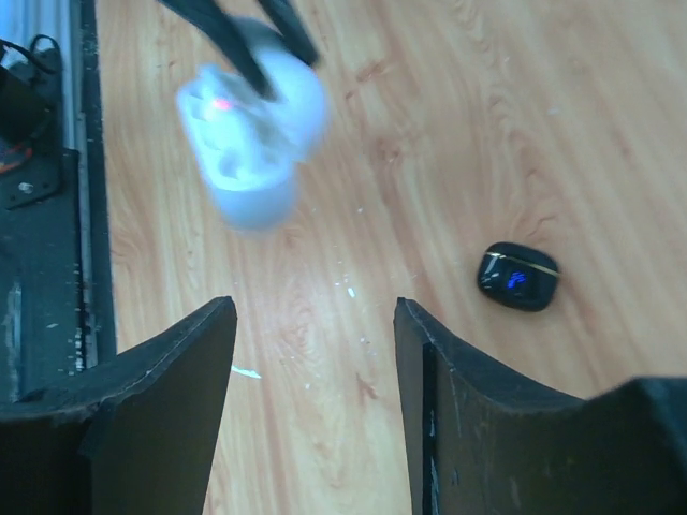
**Compare point (571, 157) with point (120, 203): which one is closer to the camera?**
Point (571, 157)

**Along the viewing direction, how far away is point (389, 134) in m?**
0.403 meters

**Distance between point (571, 157) and point (389, 134) please
I need it in m.**
0.147 meters

**what is distance of point (45, 338) to the camera
I need it in m.**
0.411 meters

**Quick one: depth of point (438, 113) in m?**
0.399 meters

**Which object lies further away from the lens, point (132, 30) or point (561, 264)?**
Point (132, 30)

**If you stretched a string from point (45, 338) straight to point (132, 30), how long would it be in m?**
0.353 meters

